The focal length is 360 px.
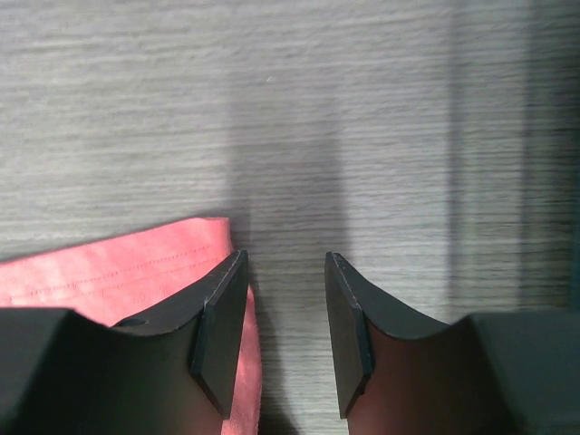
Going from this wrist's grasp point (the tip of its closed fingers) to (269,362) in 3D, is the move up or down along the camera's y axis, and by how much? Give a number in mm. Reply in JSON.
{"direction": "down", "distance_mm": 49}

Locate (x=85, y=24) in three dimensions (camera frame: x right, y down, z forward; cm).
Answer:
(-8.8, -8.2, 15.0)

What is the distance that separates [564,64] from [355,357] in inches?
5.71

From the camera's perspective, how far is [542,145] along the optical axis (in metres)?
0.14

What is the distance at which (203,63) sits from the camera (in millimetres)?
149

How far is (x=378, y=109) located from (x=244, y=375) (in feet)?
0.42

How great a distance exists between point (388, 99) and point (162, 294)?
13.0cm

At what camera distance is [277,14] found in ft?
0.47

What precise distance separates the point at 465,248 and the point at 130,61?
16.4cm

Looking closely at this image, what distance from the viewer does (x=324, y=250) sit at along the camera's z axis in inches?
6.10

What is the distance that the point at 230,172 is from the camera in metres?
0.15

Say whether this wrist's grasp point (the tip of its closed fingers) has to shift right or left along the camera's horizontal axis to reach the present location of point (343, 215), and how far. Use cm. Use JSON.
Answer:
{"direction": "right", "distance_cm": 2.5}

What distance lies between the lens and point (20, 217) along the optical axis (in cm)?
16.2

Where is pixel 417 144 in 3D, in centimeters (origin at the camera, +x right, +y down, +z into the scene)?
(5.2, -3.0, 14.7)

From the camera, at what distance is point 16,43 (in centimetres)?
15.2

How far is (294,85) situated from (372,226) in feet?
0.22

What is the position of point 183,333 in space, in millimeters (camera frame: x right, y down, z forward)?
(-20, 22, 66)

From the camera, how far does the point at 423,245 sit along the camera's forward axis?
0.15 m

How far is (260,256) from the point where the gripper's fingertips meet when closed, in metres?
0.01

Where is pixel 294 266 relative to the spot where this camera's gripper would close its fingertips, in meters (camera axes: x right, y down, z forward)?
(0.004, 0.004, 0.007)

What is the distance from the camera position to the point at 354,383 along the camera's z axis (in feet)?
0.27

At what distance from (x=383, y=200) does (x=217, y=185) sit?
72 millimetres
